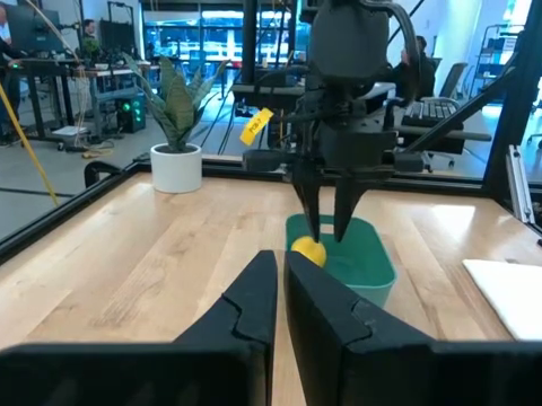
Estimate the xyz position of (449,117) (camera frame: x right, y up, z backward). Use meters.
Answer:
(0.331, 0.158, -0.698)

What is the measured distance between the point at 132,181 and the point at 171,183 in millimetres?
105

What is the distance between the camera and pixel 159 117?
2.094 ft

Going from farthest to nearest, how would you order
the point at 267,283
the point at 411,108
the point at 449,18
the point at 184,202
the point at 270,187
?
the point at 449,18
the point at 411,108
the point at 270,187
the point at 184,202
the point at 267,283

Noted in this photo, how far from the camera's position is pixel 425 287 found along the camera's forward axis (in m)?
0.429

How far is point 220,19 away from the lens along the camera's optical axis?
399.2 cm

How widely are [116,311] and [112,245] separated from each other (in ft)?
0.476

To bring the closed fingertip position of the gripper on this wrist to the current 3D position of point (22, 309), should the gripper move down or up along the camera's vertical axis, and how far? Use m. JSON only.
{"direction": "down", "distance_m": 0.086}

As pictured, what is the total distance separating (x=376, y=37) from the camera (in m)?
0.279

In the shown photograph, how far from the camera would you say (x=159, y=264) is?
438 millimetres

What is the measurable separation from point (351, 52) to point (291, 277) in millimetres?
240

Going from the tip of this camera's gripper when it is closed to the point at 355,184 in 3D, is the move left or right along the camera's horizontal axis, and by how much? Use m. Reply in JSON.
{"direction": "right", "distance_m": 0.079}

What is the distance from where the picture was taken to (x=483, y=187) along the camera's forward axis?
72.8 cm

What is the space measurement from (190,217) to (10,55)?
151.26 inches

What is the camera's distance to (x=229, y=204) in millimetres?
628

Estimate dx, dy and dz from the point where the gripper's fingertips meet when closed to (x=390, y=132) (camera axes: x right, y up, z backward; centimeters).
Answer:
(9.7, 8.0, -20.7)

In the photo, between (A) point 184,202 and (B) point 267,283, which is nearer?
(B) point 267,283

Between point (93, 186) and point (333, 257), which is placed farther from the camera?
point (93, 186)

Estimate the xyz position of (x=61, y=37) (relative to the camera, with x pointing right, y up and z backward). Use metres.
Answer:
(-2.048, 1.617, -3.437)

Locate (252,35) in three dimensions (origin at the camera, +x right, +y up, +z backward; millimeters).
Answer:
(-61, 531, -1158)

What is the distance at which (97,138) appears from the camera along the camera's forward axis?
4.077 meters

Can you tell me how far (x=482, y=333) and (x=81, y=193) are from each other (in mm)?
592

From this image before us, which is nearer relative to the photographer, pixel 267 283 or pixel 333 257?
pixel 267 283

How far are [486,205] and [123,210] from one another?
639mm

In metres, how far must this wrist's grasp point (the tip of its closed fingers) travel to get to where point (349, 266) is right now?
0.358

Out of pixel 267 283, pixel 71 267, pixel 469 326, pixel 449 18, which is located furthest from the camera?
pixel 449 18

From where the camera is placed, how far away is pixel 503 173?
702mm
